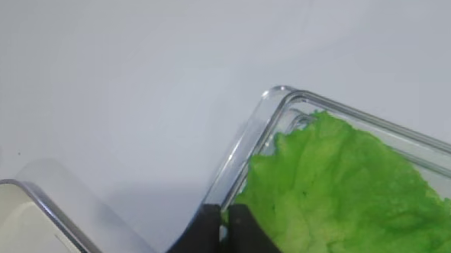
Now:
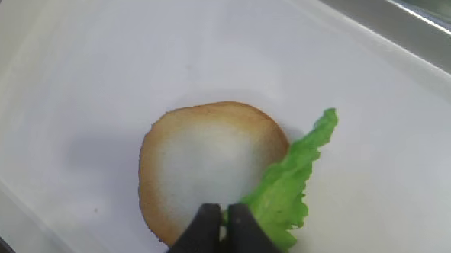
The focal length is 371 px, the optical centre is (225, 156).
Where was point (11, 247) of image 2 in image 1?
out of view
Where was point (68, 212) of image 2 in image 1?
out of view
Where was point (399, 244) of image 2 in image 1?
out of view
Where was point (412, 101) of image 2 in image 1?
out of view
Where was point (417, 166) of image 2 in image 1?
out of view
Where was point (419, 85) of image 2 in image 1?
out of view
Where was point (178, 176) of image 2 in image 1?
out of view
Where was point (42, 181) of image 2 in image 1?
out of view
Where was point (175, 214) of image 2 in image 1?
out of view
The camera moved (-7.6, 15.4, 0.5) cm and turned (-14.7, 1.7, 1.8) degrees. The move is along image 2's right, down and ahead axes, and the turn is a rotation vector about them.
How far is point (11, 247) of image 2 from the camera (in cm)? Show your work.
Match in image 1: out of view, so can't triangulate
Depth ≈ 24.9 cm
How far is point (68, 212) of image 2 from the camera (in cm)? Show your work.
Match in image 1: out of view, so can't triangulate
Depth ≈ 26.6 cm
